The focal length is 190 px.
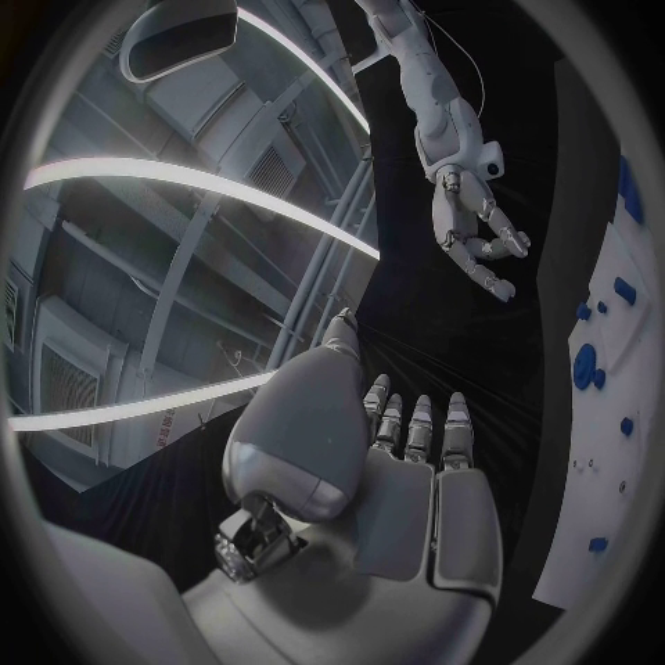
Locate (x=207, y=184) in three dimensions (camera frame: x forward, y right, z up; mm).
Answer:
(913, -822, 760)

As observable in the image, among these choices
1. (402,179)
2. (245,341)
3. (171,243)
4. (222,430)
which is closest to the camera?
(222,430)

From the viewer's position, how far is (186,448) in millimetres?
582

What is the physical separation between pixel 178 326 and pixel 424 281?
249.9 cm

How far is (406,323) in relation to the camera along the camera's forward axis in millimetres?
1318

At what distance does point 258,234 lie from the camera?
2.09 m

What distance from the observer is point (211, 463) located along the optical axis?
570mm

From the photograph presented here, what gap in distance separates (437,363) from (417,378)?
15.5cm

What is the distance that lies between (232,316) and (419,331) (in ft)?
6.64

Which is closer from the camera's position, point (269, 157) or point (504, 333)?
point (504, 333)

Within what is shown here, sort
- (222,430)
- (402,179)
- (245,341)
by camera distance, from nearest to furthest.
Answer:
(222,430) → (402,179) → (245,341)

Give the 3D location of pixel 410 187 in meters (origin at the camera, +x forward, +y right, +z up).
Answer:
(0.988, 0.460, 0.715)

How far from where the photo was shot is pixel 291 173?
2165 mm

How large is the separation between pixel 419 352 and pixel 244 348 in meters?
2.15

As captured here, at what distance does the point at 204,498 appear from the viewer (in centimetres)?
45.3

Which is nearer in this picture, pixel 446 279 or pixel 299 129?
pixel 446 279

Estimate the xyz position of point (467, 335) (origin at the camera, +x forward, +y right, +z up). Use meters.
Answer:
(0.958, 0.769, -0.012)

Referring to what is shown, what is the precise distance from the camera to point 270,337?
8.316ft

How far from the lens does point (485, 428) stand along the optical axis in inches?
26.87

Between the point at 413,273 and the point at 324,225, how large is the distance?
2.901 ft

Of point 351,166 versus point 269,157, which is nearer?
point 269,157

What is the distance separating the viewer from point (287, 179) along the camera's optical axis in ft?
7.05

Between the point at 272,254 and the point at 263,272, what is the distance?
0.22 metres
